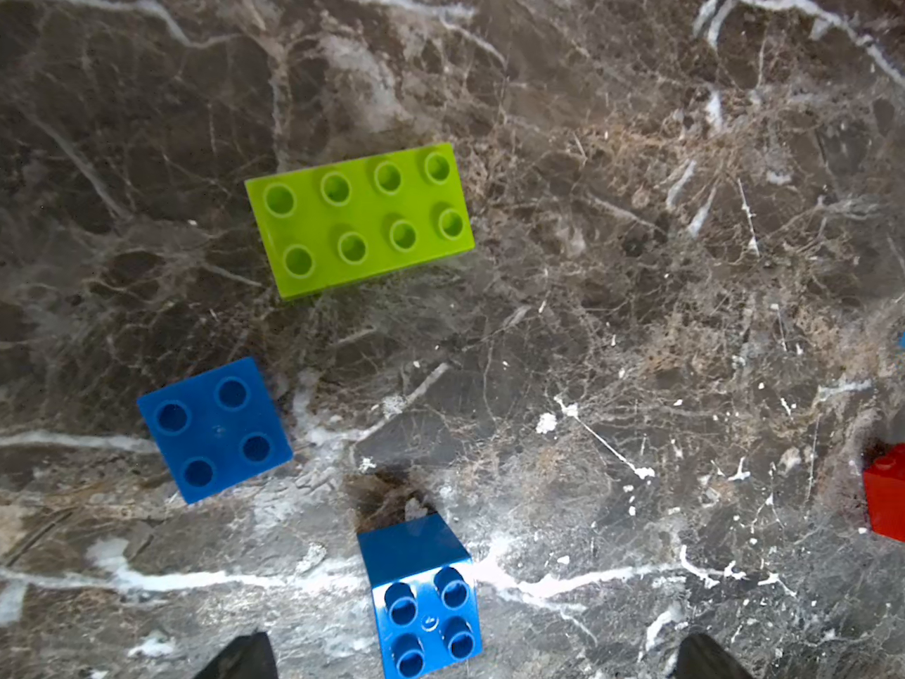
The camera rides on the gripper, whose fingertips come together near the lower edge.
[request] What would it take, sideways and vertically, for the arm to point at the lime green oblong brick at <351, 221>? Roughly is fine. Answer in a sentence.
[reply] The move is 36 millimeters left and 67 millimeters up.
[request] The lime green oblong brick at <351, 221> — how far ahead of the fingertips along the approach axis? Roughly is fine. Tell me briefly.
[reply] 88 millimeters.
